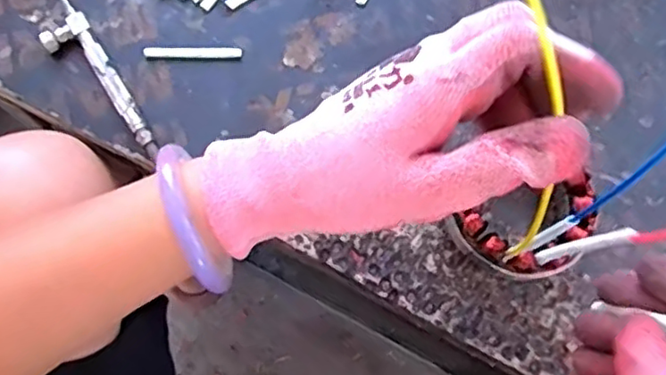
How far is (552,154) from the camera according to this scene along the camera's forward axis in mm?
224

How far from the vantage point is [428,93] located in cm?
23.2

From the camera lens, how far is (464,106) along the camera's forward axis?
23.6 cm

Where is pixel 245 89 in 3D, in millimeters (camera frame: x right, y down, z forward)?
(-59, -66, 423)

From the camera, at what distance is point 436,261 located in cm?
40.0

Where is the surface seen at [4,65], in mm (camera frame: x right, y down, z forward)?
(-219, -81, 413)

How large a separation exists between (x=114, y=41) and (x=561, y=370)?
1.138 feet

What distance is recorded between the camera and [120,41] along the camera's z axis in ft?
1.383

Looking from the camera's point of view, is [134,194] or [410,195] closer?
[410,195]

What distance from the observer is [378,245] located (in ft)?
1.316

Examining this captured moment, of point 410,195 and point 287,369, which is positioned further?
point 287,369

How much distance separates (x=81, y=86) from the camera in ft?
1.347

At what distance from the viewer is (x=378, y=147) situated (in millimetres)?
236

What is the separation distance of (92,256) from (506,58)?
19.0 cm

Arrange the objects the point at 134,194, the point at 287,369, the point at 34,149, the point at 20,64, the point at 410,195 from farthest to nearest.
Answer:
1. the point at 287,369
2. the point at 20,64
3. the point at 34,149
4. the point at 134,194
5. the point at 410,195

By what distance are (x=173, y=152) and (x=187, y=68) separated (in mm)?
157

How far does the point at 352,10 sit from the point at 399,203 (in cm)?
23.6

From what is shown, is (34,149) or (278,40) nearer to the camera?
(34,149)

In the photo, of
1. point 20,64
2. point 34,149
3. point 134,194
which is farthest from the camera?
point 20,64

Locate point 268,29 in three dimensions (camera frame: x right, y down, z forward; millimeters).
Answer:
(-45, -109, 431)

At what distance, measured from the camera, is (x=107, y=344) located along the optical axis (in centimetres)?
40.5

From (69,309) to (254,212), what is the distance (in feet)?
0.328

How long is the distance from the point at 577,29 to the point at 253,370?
66.0 centimetres
